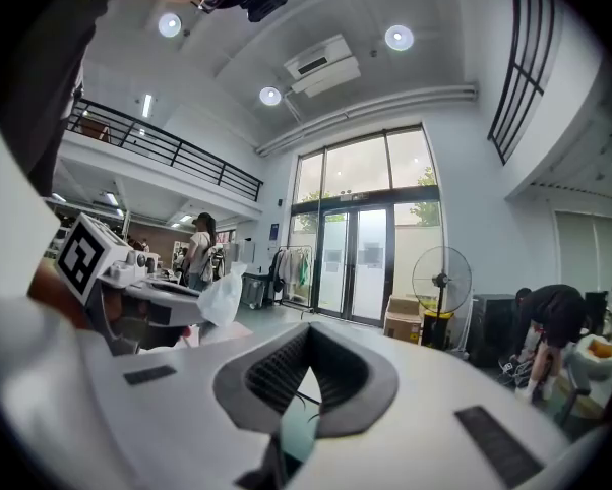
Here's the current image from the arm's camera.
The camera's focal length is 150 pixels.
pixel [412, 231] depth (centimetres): 259.4
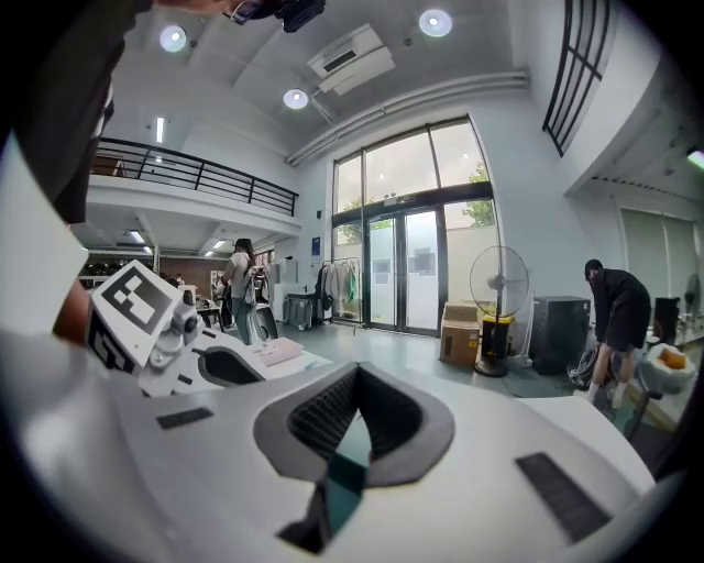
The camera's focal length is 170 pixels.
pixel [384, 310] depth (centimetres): 344.7
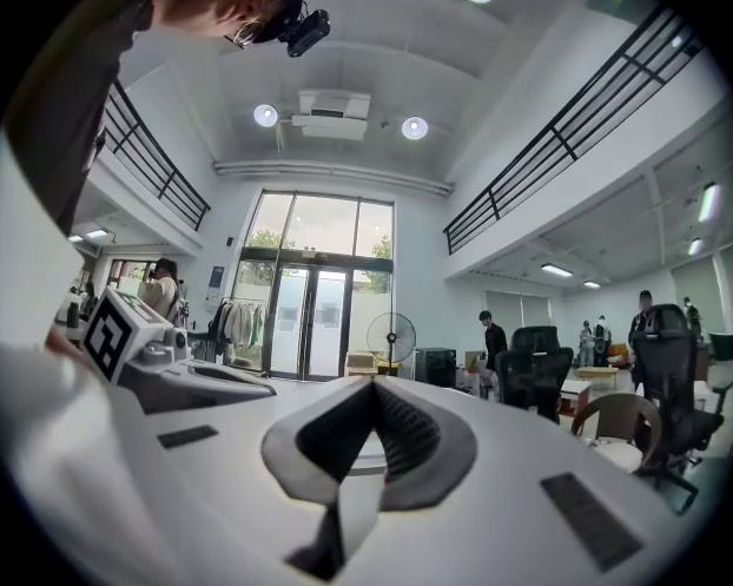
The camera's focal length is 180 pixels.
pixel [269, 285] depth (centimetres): 365.8
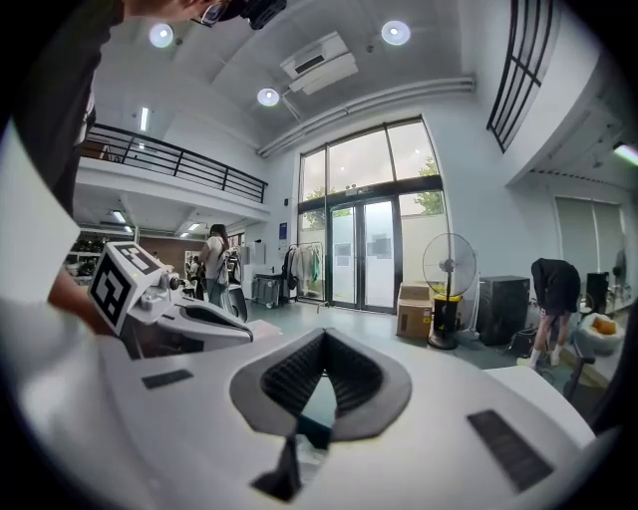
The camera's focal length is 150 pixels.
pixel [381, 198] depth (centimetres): 306.0
